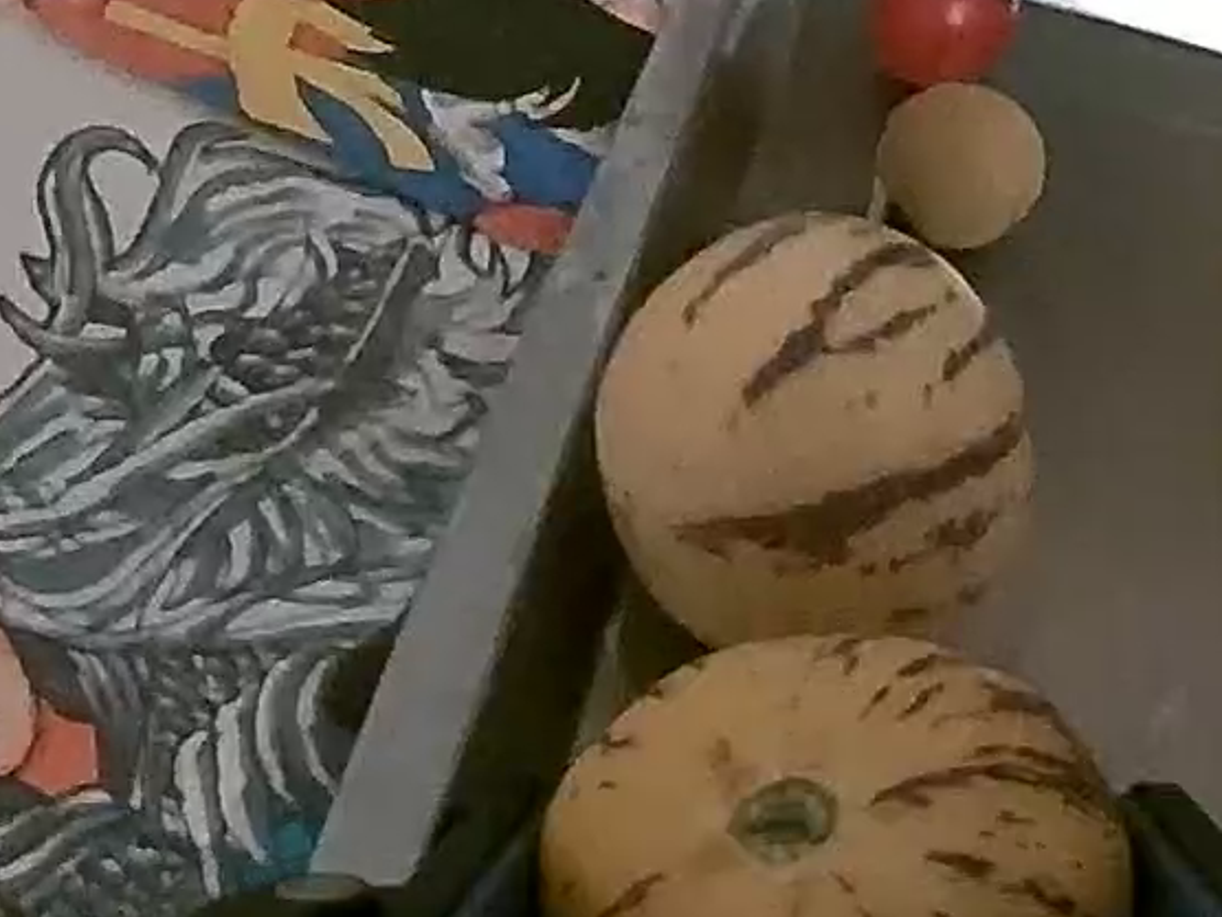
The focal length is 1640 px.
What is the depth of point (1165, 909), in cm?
12.2
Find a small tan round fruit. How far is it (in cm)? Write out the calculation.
Location: (961, 155)
Edges: (911, 94), (1012, 230)
Apparent size = √((1012 − 911)² + (230 − 94)²) = 169 px
Physical size ≈ 2.8 cm
Distance from the camera = focal length × physical size / apparent size = 1640 × 2.8 / 169 = 27.2 cm
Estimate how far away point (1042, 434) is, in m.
0.243
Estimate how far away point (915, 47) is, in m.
0.292
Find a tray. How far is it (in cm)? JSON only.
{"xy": [1207, 610], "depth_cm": 22.5}
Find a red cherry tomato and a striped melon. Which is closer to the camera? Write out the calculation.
Red cherry tomato: at (937, 5), depth ≈ 29.0 cm
Striped melon: at (840, 869), depth ≈ 12.2 cm
Compare the depths: 12.2 < 29.0
Answer: striped melon
